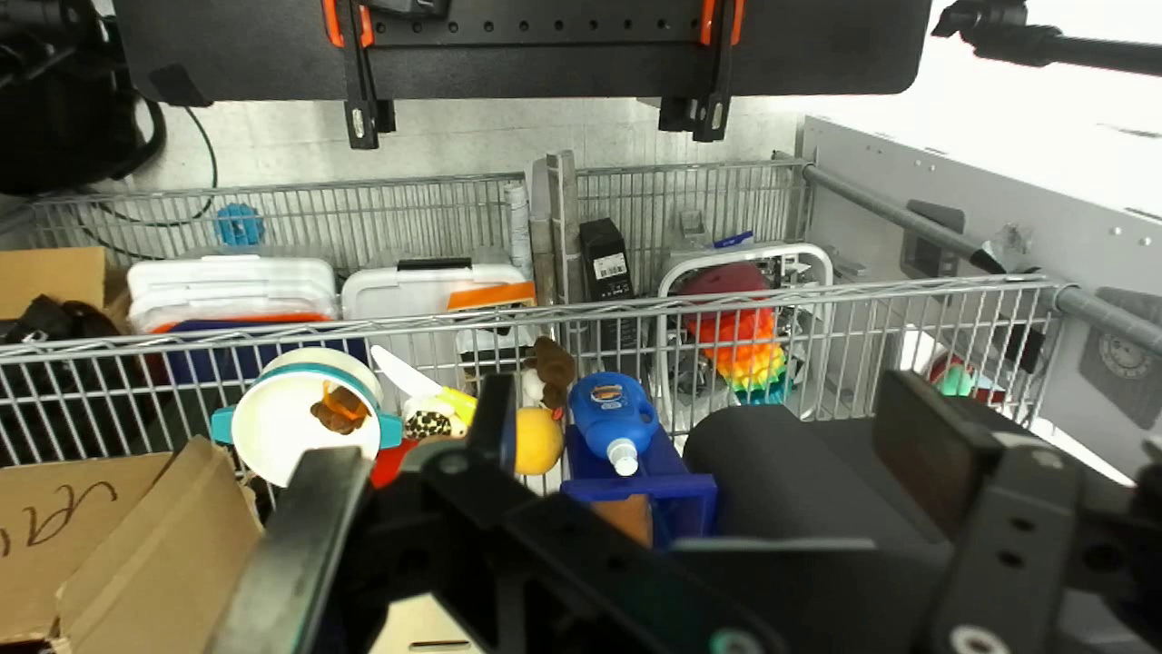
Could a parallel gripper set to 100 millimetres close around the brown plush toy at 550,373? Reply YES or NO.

YES.

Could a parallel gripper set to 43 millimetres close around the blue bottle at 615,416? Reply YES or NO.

NO.

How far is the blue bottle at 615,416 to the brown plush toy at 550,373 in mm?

74 millimetres.

